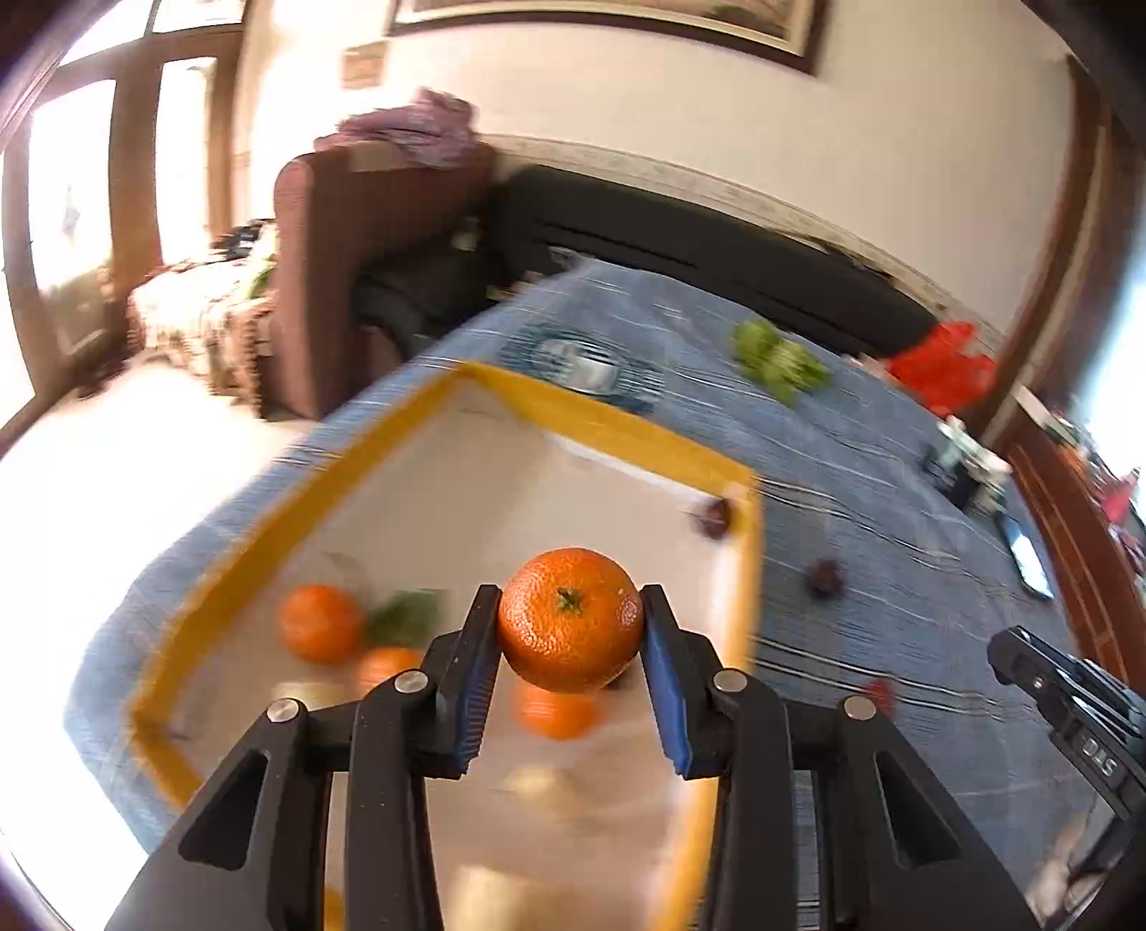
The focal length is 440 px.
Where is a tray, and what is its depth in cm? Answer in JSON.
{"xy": [617, 423], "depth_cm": 29.7}
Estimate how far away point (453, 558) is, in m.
0.23
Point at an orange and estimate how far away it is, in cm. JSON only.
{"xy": [570, 618], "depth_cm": 9.7}
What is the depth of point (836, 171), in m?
1.09
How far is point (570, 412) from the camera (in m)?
0.30
